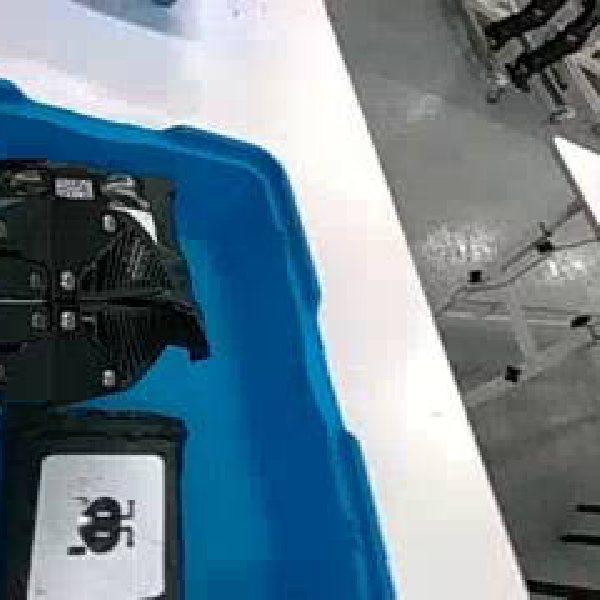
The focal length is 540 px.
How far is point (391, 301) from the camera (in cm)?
49.0
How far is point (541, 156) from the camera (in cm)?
296.8
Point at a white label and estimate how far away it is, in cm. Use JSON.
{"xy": [101, 511], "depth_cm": 25.2}
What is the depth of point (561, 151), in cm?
112.6
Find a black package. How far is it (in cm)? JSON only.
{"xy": [93, 461], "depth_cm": 26.2}
